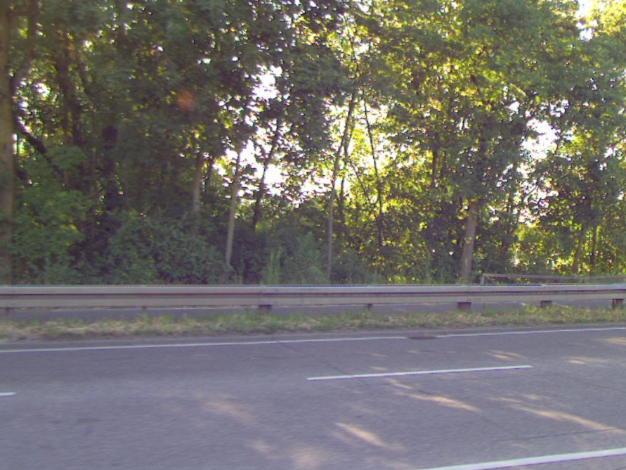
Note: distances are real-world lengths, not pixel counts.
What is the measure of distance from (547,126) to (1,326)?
47.4 feet

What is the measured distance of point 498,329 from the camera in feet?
40.4

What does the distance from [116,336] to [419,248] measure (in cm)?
1001

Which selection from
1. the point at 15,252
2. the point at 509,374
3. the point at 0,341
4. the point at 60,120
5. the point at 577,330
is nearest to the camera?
the point at 509,374

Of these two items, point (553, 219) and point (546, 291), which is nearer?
point (546, 291)

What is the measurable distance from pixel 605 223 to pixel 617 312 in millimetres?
6951

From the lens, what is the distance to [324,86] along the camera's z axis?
1294 cm

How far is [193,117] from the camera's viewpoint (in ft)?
41.0

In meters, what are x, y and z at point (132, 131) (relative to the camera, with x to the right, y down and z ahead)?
(-3.58, -1.99, 14.26)

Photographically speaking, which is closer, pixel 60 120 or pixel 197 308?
pixel 197 308

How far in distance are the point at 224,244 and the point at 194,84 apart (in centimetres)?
412

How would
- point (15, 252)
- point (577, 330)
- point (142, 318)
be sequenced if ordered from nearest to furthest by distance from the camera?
point (142, 318) → point (577, 330) → point (15, 252)

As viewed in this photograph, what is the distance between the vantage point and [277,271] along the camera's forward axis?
51.9ft

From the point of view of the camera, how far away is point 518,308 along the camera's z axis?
532 inches

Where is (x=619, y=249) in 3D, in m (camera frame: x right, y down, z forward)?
(9.02, 0.41, 19.65)

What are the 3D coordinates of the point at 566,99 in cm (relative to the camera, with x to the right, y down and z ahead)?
(575, -294, 1526)

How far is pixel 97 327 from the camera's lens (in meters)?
10.8

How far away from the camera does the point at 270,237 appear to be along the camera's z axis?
1683cm

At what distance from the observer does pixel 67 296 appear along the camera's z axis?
10.9 m

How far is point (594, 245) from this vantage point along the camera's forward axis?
25.1 m

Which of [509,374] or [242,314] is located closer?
[509,374]

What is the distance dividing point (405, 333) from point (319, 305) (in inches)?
112

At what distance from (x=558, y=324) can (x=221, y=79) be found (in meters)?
7.83
